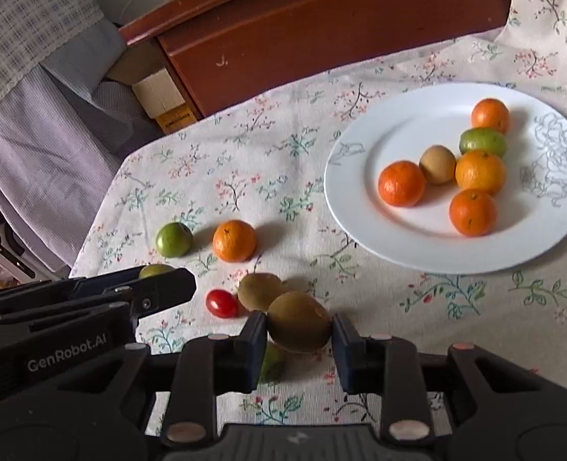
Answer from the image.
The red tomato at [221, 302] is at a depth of twenty-five centimetres.
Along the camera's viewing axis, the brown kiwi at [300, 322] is fourteen centimetres out.
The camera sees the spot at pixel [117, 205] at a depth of forty-three centimetres.
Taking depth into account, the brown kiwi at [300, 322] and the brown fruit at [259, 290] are ten centimetres apart.
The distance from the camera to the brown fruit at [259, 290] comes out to twenty-four centimetres.
